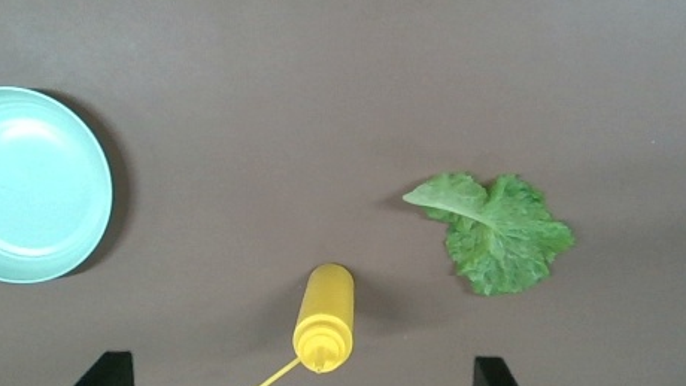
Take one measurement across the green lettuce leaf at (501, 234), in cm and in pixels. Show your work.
Real size ~ 13.8 cm
Edge pixels: (457, 173), (537, 283)
Apparent size = sqrt((537 - 457)**2 + (283 - 173)**2) = 136 px
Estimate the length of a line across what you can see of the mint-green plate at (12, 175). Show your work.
Real size ~ 19.6 cm
Edge pixels: (14, 88), (14, 282)
Apparent size = 282 - 88 = 194 px
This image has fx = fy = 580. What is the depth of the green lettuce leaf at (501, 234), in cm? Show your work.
Distance from the camera = focal length * real size / apparent size = 580 * 13.8 / 136 = 58.9 cm
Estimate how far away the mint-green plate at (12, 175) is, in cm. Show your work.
Distance from the camera = focal length * real size / apparent size = 580 * 19.6 / 194 = 58.6 cm
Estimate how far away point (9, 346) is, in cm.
62.0
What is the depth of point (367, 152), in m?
0.573
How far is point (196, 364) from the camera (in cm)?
61.3
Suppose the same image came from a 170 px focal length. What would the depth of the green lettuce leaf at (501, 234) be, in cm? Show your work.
Distance from the camera = focal length * real size / apparent size = 170 * 13.8 / 136 = 17.2 cm
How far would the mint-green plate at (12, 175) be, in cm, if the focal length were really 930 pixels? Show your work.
Distance from the camera = focal length * real size / apparent size = 930 * 19.6 / 194 = 94.0 cm
